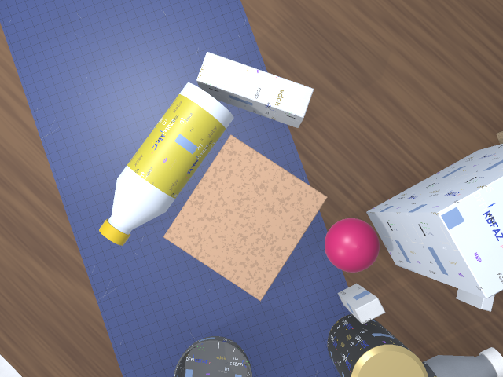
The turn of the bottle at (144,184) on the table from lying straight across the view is 54°.
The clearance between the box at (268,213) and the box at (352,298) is 70mm.
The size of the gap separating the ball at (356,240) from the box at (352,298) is 18mm.
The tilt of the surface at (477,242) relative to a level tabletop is 0°.
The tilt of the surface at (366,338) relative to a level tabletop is 90°.
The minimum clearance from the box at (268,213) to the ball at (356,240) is 20mm.
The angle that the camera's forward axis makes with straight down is 3°.
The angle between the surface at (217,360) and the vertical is 90°.
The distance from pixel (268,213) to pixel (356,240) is 95mm.
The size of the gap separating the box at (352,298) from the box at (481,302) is 103mm.
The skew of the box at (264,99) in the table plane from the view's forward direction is 70°.
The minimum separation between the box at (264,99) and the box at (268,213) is 36mm.
